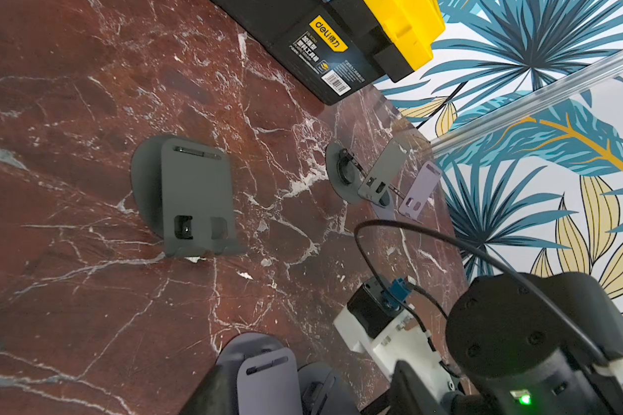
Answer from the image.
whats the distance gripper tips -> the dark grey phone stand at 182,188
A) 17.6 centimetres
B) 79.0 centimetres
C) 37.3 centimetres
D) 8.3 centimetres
A)
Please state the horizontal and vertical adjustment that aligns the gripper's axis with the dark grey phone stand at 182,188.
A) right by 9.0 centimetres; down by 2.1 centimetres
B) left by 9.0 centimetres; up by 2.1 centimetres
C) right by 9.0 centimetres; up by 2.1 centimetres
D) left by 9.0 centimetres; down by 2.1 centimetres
D)
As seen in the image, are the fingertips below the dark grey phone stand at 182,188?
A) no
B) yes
B)
